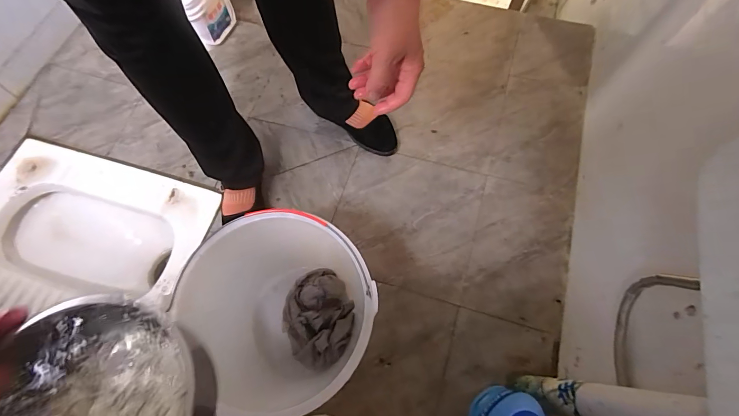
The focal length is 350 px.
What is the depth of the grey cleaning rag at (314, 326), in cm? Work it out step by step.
Edge pixels: (318, 268), (318, 371)
Real size ≈ 19.2 cm
Size in pixels = 371 - 268 = 103 px
Distance = focal length × real size / size in pixels = 350 × 19.2 / 103 = 65.2 cm
